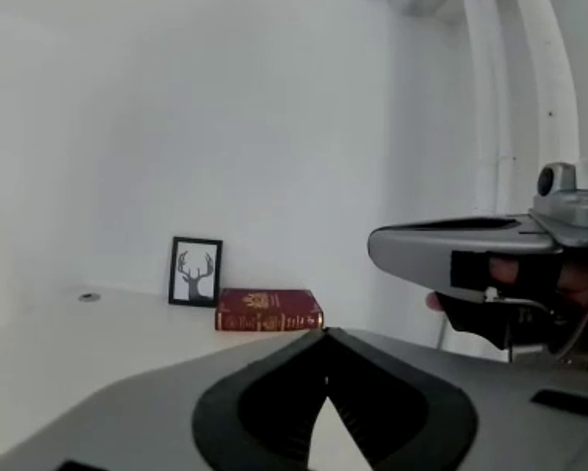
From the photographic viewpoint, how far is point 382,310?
811mm

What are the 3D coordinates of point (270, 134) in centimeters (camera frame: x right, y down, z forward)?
(-7.9, -31.3, 68.1)

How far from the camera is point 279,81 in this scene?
2.158 feet

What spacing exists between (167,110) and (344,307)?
0.871 metres

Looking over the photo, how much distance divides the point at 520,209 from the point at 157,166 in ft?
3.208

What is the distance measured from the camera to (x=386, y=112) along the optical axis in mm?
709

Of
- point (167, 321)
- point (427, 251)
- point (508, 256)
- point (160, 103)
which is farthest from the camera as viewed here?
point (160, 103)

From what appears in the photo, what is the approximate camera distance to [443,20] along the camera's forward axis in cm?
66.9

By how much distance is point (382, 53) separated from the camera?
0.675m

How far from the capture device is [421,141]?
73.8 cm

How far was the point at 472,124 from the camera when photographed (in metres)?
0.739

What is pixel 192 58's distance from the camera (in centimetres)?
61.3

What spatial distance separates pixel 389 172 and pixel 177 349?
79.0 cm

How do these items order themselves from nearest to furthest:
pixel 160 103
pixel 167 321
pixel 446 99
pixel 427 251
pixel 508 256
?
pixel 508 256, pixel 427 251, pixel 167 321, pixel 160 103, pixel 446 99

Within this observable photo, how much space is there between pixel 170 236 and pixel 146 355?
14.54 inches

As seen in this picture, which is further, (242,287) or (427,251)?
(242,287)

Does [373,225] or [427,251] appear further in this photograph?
[373,225]

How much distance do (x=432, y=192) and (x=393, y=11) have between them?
2.566ft

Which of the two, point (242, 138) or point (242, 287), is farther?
point (242, 287)

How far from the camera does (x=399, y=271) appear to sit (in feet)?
0.388

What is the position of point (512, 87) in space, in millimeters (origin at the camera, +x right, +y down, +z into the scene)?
(523, -346, 350)

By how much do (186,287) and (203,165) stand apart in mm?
371

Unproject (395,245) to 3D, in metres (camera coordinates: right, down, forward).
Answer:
(0.053, 0.006, 0.116)
